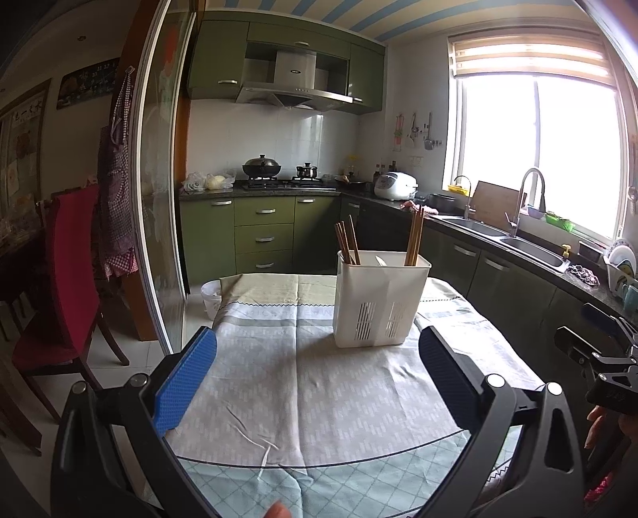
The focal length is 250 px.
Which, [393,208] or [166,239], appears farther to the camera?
[393,208]

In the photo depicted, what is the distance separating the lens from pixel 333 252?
216.5 cm

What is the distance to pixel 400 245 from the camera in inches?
55.37

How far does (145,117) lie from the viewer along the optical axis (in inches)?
23.85

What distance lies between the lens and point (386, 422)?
0.856 feet

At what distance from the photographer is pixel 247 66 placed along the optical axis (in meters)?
1.660

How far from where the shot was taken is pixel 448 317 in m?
0.493

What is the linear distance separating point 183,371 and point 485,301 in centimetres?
116.0

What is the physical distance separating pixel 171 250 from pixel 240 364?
1.235m

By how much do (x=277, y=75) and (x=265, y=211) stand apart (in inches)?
46.56

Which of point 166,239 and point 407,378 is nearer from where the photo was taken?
point 407,378

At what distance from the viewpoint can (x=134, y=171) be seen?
0.566 meters

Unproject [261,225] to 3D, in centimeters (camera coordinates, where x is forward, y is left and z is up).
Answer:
(180.8, 41.8, 26.8)

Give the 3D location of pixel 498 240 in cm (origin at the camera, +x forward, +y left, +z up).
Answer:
(90.8, -84.2, 9.6)

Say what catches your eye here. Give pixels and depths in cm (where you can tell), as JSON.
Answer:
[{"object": "double sink", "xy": [504, 238]}, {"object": "red chair", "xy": [67, 279]}, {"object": "white slotted utensil holder", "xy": [379, 302], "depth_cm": 36.6}, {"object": "bench", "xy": [278, 398], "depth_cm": 29.3}]

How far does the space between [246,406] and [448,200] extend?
1.698 metres

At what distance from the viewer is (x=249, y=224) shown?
176.3 centimetres

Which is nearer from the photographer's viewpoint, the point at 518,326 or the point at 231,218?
the point at 518,326
